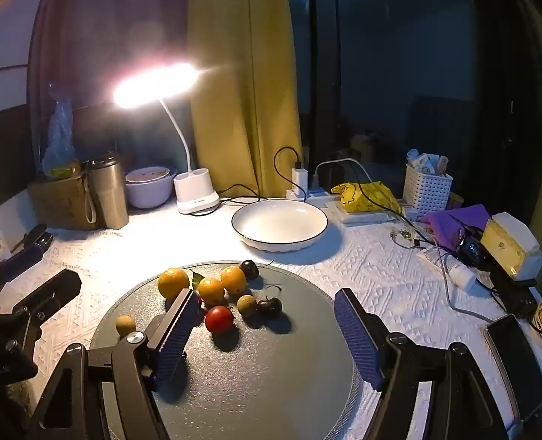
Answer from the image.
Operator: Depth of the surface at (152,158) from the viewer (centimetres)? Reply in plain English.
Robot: The range from the camera to the surface at (152,158) is 58.0 cm.
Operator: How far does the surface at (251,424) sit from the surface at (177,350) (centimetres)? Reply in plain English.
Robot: A straight line from the surface at (177,350) to the surface at (251,424) would be 13.9 cm long.
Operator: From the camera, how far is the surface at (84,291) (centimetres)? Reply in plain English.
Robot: The surface at (84,291) lies at roughly 26.5 cm from the camera.
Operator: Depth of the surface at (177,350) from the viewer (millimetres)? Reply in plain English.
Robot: The z-distance from the camera to the surface at (177,350) is 78 mm.
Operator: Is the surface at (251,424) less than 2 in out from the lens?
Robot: no
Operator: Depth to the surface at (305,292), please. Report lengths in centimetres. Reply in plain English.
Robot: From where the picture was taken, the surface at (305,292) is about 29.5 cm away.
